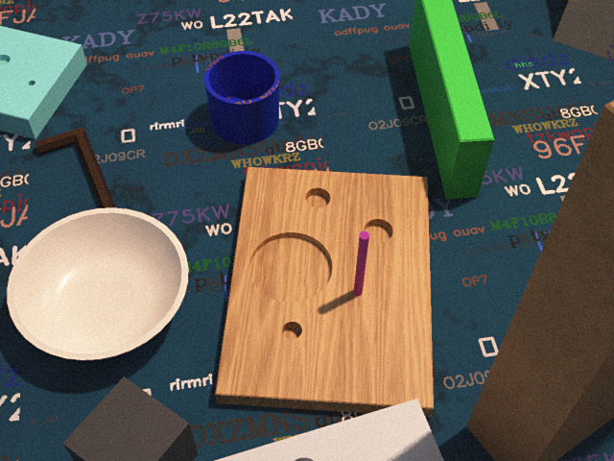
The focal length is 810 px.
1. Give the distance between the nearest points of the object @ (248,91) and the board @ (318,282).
2.3 cm
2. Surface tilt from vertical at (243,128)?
2 degrees
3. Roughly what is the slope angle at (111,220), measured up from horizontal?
64 degrees
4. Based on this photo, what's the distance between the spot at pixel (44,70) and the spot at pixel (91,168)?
7.2 cm
